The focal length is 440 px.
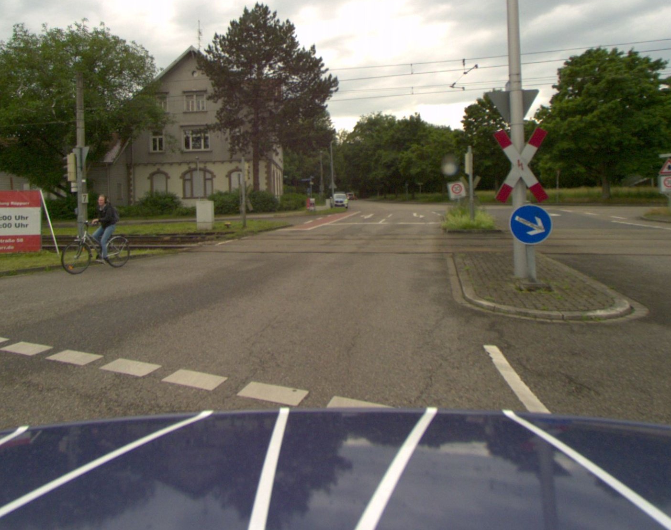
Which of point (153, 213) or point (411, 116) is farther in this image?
point (411, 116)

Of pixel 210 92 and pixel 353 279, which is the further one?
pixel 210 92

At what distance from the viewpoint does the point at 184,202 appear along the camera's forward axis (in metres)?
37.9

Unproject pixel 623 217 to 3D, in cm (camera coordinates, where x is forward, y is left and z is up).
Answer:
(2439, -1466, 264)

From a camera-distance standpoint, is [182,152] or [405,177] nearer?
[182,152]

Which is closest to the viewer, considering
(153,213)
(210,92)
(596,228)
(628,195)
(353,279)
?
(353,279)

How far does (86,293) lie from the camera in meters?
7.50

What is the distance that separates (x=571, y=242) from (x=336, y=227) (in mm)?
10144

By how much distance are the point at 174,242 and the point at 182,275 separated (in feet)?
33.1

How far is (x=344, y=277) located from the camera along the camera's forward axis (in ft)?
29.5

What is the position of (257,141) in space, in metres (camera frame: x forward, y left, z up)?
(30.74, 5.88, 9.01)

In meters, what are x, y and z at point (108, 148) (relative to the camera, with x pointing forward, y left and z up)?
(31.15, 17.83, 8.87)

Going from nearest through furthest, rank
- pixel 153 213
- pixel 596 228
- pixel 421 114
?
pixel 596 228
pixel 153 213
pixel 421 114

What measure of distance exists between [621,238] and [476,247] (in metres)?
5.50

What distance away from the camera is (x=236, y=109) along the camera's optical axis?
120 feet

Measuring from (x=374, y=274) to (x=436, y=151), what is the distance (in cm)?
5392

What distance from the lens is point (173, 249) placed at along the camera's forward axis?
15042mm

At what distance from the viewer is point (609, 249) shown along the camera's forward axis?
13.0m

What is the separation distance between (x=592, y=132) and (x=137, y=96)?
35.8 meters

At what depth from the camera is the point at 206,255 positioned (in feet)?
44.1

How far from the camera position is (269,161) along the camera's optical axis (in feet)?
124

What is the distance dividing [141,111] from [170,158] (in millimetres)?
5659

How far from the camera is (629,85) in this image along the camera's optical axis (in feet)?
112
